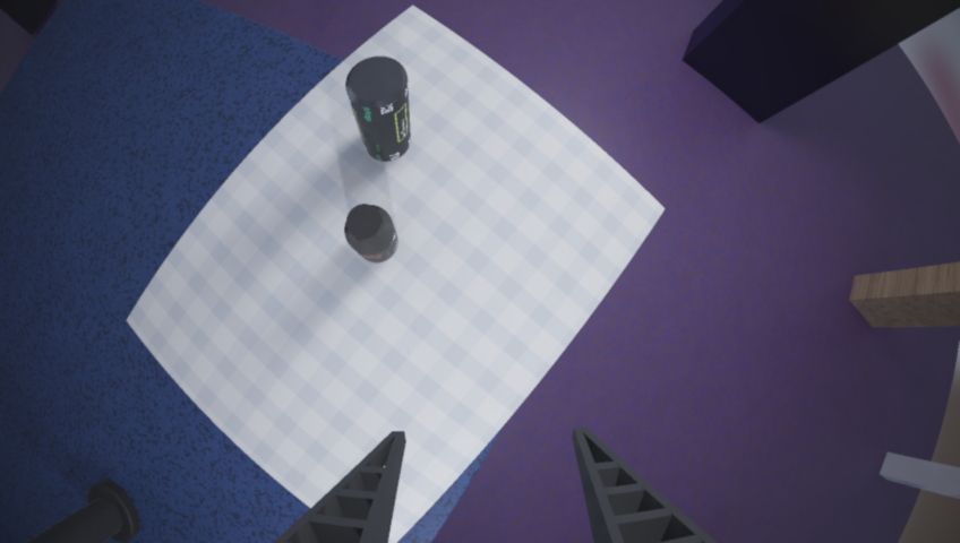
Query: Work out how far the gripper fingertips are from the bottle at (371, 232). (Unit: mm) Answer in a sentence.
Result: From the fingertips, the distance to the bottle at (371, 232) comes to 252 mm.
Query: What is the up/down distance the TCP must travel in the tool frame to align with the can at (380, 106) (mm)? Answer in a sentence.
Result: The up/down offset of the can at (380, 106) from the tool axis, in the tool frame, is 105 mm up.
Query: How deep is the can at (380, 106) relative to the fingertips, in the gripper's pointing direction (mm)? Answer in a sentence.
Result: The remaining forward travel before the fingers are even with the can at (380, 106) is 249 mm.
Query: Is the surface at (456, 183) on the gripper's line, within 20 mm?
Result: no
